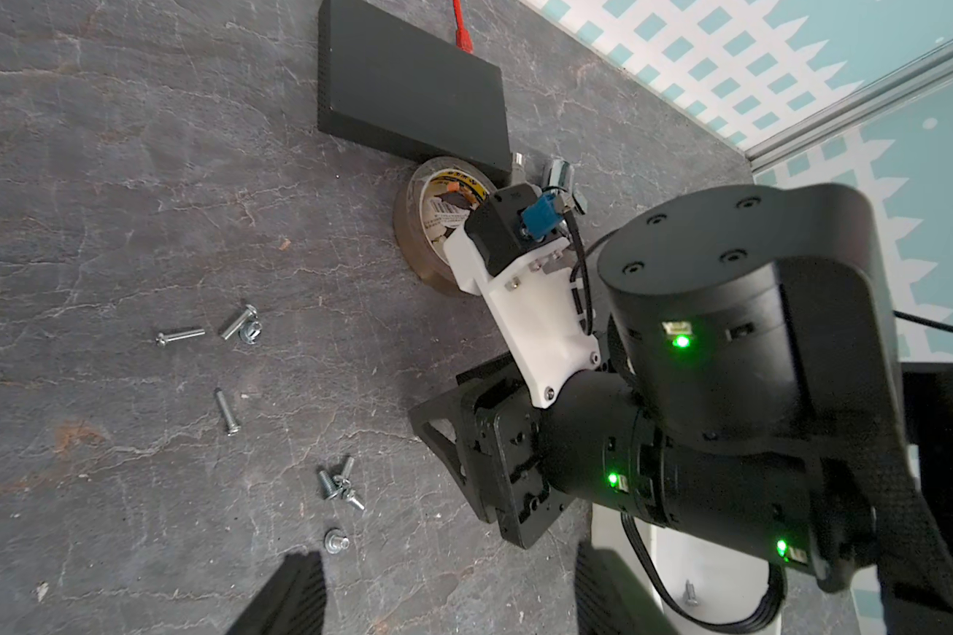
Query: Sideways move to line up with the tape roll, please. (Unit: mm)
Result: 5 millimetres to the right
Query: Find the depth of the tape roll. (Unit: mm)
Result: 377 millimetres
